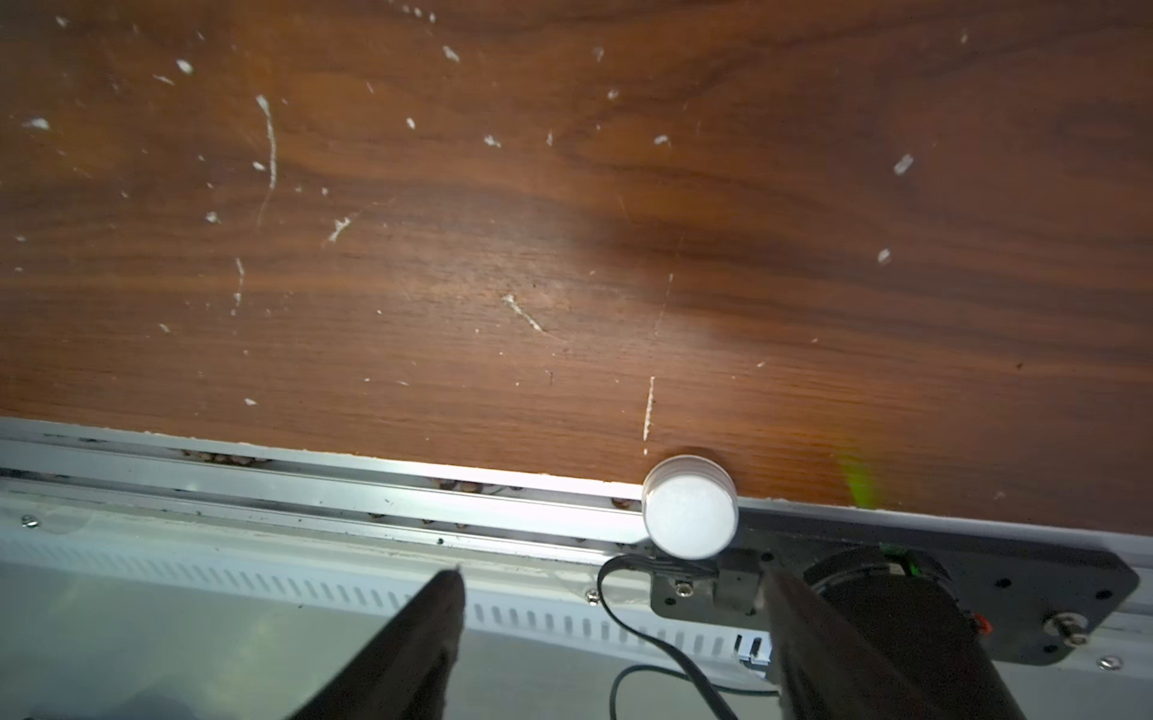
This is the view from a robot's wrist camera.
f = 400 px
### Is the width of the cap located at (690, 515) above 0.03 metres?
yes

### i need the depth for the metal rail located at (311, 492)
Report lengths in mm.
210 millimetres

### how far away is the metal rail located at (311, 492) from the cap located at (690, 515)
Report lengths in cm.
19.3 centimetres

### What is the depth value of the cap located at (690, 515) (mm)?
170 millimetres

